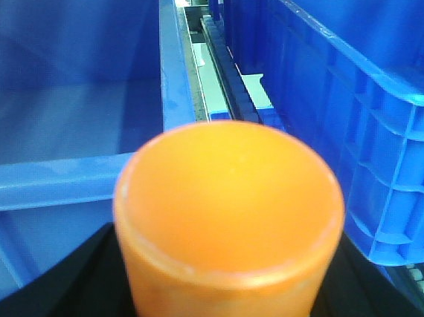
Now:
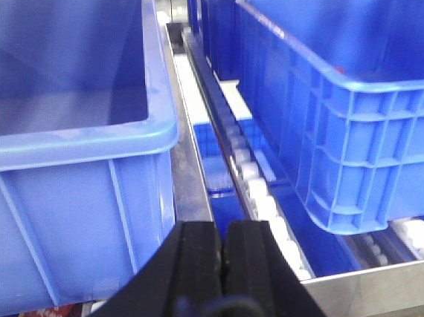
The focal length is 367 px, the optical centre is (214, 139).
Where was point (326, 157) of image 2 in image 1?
[371, 176]
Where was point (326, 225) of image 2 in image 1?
[367, 253]
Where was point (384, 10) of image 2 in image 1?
out of view
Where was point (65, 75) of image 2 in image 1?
[77, 67]
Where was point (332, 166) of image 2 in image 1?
[378, 188]
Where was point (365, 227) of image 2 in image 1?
[413, 258]
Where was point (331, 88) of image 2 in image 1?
[383, 98]
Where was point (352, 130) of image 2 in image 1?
[409, 150]
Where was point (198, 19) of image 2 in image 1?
[220, 4]
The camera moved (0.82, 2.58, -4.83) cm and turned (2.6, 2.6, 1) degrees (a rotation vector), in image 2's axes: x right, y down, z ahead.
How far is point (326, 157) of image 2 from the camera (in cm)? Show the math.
Same point in image 1: (371, 176)
Lens distortion: small
With the camera's turn undone = (371, 176) rotated by (-2.6, -2.6, -1) degrees = (353, 190)
Disparity in y = 190 - 157 = 33 px
Pixels from centre = 190 - 139 = 51 px
Depth = (focal length * move down - pixels from centre * move ahead) / disparity = (367 * 2.58 - 51 * (-4.83)) / 33 = (946.86 - (-246.33)) / 33 = 1193.19 / 33 = 36.2 cm
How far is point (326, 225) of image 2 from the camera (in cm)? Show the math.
Same point in image 1: (367, 253)
Lens distortion: small
With the camera's turn undone = (367, 253) rotated by (-2.6, -2.6, -1) degrees = (352, 267)
Disparity in y = 267 - 225 = 42 px
Pixels from centre = 267 - 139 = 128 px
Depth = (focal length * move down - pixels from centre * move ahead) / disparity = (367 * 2.58 - 128 * (-4.83)) / 42 = (946.86 - (-618.24)) / 42 = 1565.1 / 42 = 37.3 cm
